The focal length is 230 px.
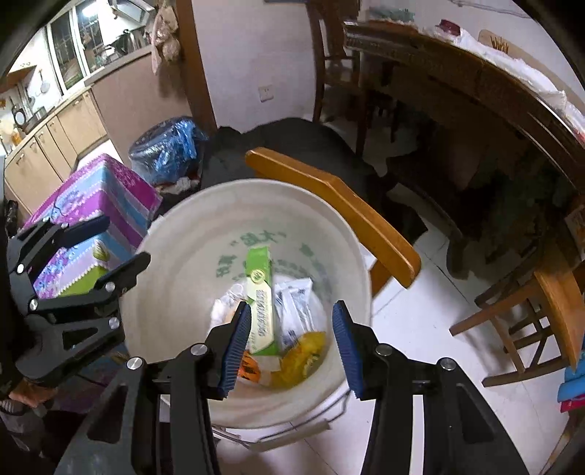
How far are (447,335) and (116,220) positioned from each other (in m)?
1.066

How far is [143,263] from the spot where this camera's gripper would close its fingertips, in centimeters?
12.4

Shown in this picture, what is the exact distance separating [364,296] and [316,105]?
1441 millimetres

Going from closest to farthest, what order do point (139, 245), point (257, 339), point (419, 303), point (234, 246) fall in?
point (257, 339) → point (234, 246) → point (139, 245) → point (419, 303)

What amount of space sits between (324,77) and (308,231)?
130.0cm

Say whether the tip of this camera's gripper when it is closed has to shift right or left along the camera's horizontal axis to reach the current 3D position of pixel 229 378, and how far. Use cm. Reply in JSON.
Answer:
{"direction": "left", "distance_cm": 2.4}

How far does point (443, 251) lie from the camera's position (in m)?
0.842

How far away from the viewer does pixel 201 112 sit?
0.984 meters

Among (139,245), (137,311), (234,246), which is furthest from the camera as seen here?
(139,245)

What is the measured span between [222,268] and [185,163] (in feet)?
2.654

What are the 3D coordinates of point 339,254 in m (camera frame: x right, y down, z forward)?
(0.053, 0.005, 0.247)

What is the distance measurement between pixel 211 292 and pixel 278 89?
121.0cm

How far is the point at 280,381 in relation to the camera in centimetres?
29.7

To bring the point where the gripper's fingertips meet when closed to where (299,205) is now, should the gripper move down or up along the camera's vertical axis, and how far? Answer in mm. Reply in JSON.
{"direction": "up", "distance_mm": 87}

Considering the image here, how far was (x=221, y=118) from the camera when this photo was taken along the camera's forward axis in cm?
101.2

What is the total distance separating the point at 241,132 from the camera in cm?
115.0

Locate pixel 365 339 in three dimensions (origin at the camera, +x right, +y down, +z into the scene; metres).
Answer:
(0.031, 0.038, 0.085)

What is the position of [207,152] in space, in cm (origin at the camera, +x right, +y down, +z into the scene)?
(-39.7, -45.8, 93.4)

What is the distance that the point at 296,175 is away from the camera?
0.278 m

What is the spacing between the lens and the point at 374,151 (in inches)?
46.88

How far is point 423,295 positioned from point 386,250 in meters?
0.685

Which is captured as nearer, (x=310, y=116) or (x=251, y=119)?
(x=251, y=119)

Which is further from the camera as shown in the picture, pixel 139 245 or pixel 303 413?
pixel 139 245

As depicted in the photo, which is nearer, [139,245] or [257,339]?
[257,339]

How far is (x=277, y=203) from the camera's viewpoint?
0.269 meters

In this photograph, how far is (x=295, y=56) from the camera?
3.053 ft

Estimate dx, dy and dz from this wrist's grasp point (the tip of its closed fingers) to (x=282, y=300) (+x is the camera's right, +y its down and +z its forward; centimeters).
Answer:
(-1.7, 4.8, 24.3)
